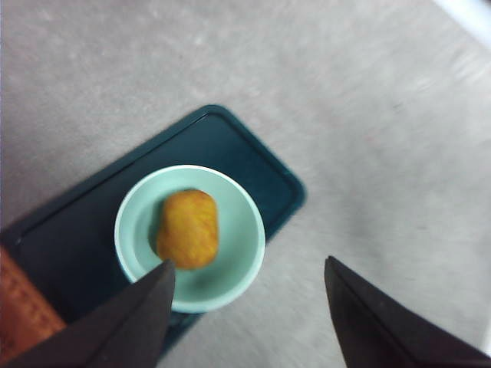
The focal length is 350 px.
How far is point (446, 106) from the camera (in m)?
0.578
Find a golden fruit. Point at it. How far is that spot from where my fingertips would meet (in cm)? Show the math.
Where the fingertips would meet: pixel (254, 268), depth ≈ 12.3 cm
Golden fruit: pixel (188, 228), depth ≈ 30.1 cm
Forward = object depth - fingertip depth = 30.1 - 12.3 = 17.8 cm
Right of the fingertips ≈ -5.5 cm
Down from the fingertips ≈ 0.9 cm
Straight-line distance = sqrt(forward^2 + right^2 + down^2) = sqrt(17.8^2 + (-5.5)^2 + 0.9^2) = 18.7 cm
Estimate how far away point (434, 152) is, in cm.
51.9
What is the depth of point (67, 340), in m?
0.075
